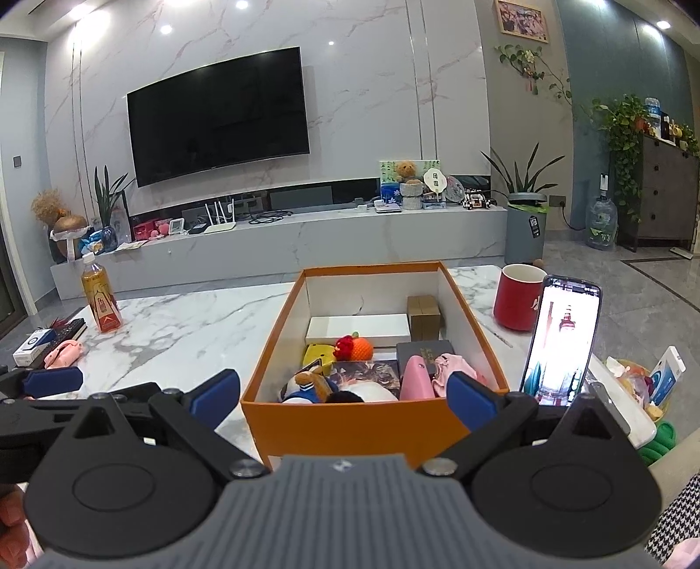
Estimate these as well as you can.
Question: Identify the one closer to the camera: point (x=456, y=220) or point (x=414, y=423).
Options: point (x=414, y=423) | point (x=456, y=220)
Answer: point (x=414, y=423)

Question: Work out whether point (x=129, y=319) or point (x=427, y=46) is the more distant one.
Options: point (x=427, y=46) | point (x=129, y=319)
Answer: point (x=427, y=46)

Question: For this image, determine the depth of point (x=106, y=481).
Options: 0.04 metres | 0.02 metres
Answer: 0.04 metres

